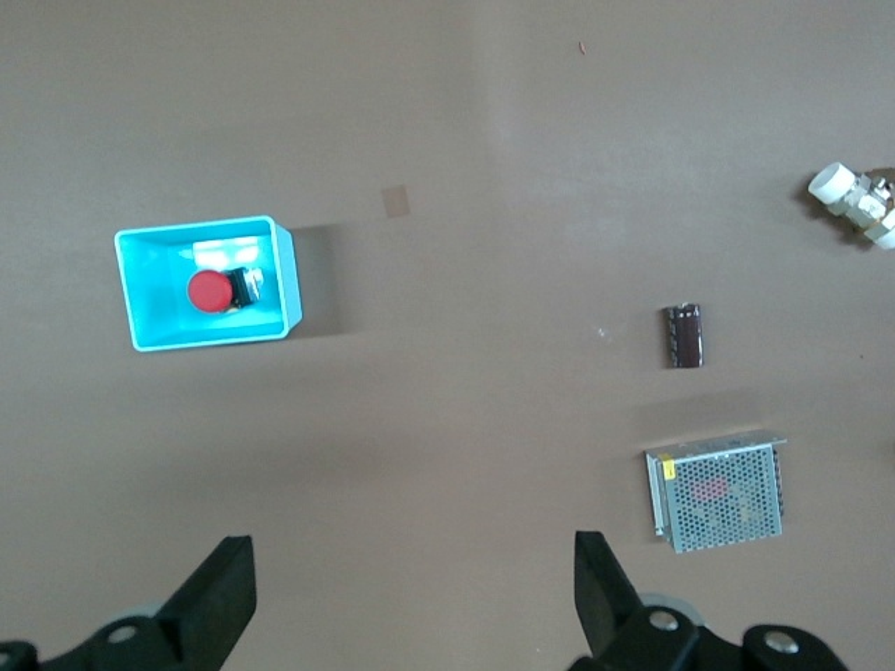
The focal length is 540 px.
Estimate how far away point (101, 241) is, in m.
0.55
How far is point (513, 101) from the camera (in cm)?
52.4
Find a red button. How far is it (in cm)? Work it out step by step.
Pixel: (210, 290)
Endpoints: (188, 291), (232, 291)
Apparent size = 232 − 188 = 44 px
True size ≈ 3.9 cm
Distance from the camera = focal length × true size ÷ apparent size = 540 × 3.9 ÷ 44 = 47.9 cm
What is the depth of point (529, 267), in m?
0.55
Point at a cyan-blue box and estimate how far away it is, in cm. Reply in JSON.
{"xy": [160, 259], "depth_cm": 53.2}
